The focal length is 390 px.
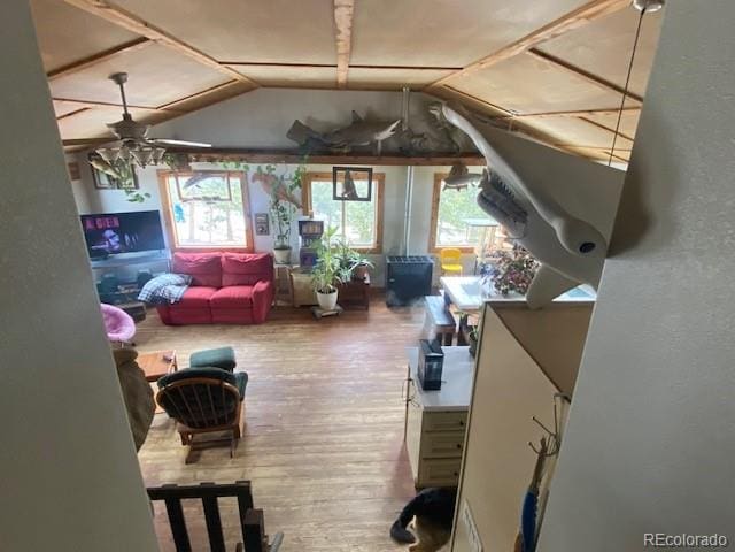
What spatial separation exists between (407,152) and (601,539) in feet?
17.3

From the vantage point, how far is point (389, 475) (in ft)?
10.3

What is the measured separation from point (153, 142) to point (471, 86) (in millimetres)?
3127

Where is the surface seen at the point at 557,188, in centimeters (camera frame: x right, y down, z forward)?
(34, -16, 71)

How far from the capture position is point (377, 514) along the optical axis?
2844 millimetres

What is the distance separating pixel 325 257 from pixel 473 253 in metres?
2.50

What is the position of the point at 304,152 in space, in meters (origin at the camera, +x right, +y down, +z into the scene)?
(-0.85, -1.68, 5.33)

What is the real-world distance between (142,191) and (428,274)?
4.43 metres

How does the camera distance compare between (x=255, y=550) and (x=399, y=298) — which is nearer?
(x=255, y=550)

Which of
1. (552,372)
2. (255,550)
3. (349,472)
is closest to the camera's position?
(552,372)

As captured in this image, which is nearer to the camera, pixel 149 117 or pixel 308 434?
pixel 308 434

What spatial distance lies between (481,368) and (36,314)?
1.25m

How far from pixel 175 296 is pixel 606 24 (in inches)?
203

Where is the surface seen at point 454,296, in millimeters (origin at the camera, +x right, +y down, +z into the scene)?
(956, 222, 4328)

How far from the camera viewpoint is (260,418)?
12.3 ft

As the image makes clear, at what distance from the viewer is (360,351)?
4809mm

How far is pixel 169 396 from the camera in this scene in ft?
9.67

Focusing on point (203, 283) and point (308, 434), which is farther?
point (203, 283)

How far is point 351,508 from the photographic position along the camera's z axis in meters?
2.88

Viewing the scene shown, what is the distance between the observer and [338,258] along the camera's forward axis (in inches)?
224

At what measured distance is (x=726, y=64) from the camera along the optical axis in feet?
1.32

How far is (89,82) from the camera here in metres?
2.95

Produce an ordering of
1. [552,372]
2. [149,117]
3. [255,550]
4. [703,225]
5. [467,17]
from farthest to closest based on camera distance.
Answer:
[149,117]
[467,17]
[255,550]
[552,372]
[703,225]
